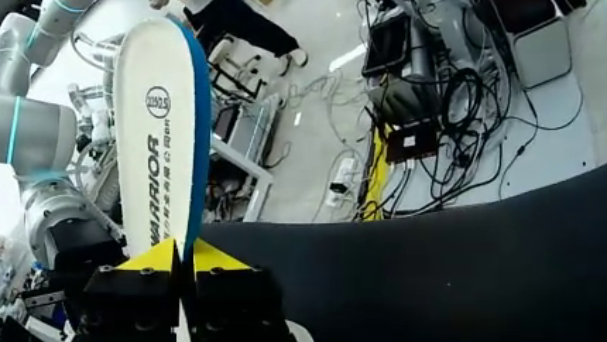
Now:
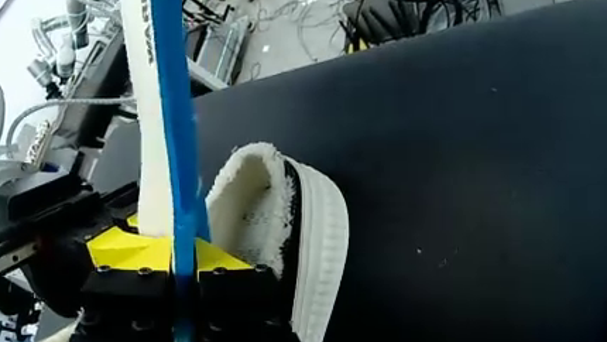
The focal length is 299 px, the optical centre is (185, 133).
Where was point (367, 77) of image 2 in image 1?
[354, 254]
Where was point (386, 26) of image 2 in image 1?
[409, 108]
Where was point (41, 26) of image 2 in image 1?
[79, 92]
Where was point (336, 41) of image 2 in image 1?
[363, 121]
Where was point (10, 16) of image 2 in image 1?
[47, 76]
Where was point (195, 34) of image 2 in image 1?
[228, 113]
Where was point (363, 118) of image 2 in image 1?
[342, 290]
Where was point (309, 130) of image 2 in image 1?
[302, 290]
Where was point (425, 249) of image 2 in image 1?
out of view
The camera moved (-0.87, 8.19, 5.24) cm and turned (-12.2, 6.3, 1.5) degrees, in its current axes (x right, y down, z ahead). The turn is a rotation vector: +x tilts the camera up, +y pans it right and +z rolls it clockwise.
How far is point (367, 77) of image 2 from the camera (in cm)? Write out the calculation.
Match in image 1: (354, 254)
Lens distortion: too large to triangulate
Depth ≈ 16.3 cm
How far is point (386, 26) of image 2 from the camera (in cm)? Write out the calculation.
Match in image 1: (409, 108)
Lens distortion: too large to triangulate
Depth ≈ 78.2 cm
